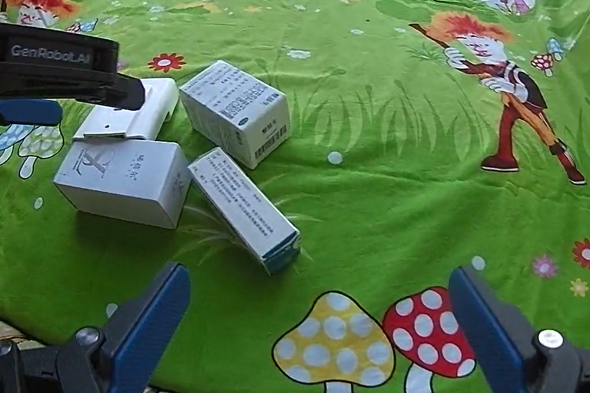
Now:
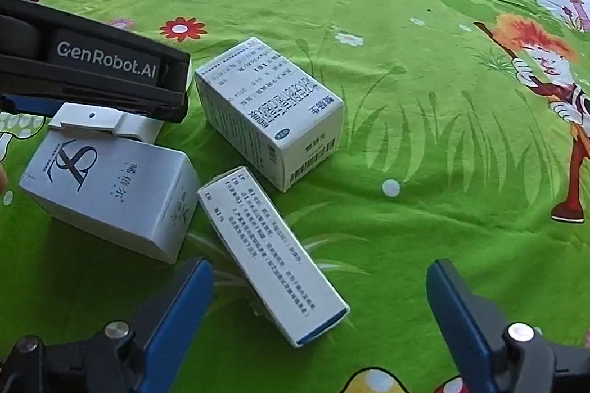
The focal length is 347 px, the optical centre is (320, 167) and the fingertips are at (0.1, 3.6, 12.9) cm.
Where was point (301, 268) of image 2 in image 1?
[262, 207]
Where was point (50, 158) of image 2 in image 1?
[77, 160]
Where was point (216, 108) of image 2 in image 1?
[198, 116]
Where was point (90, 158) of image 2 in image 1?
[108, 155]
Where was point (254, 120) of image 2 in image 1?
[223, 115]
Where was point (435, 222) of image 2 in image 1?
[373, 179]
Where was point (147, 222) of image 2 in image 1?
[154, 190]
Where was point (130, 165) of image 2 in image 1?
[139, 155]
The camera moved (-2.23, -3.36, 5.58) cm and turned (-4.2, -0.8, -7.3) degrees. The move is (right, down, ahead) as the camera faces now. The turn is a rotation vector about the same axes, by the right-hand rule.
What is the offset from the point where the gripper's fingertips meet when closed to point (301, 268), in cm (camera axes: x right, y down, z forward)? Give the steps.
Match in image 1: (262, 207)
Lens distortion: small
Corrected for the turn = (262, 207) rotated by (4.2, 0.8, 7.3) degrees = (264, 174)
Shift in y = 174 - 268 = -94 px
Pixels from centre = 174 - 167 = 7 px
Depth = (focal length · move down - pixels from centre · move ahead) / shift = (347 · (-3.36) - 7 · 5.58) / (-94) = (-1165.92 - 39.06) / (-94) = -1204.98 / (-94) = 12.8 cm
Right of the camera ≈ -0.8 cm
Down from the camera ≈ 3.9 cm
Offset = (right, down, depth) - fingertips = (-0.8, 3.9, 12.8) - (0.1, 3.6, 12.9) = (-0.9, 0.3, -0.1) cm
Between the fingers? yes
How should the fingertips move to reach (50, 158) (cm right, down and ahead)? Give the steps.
Match in image 1: (77, 160)
Lens distortion: too large to triangulate
Estimated depth ≈ 12.9 cm
Right of the camera ≈ -13.0 cm
Down from the camera ≈ -0.4 cm
Offset = (right, down, depth) - fingertips = (-13.0, -0.4, 12.9) - (0.1, 3.6, 12.9) = (-13.1, -4.0, 0.0) cm
Between the fingers? no
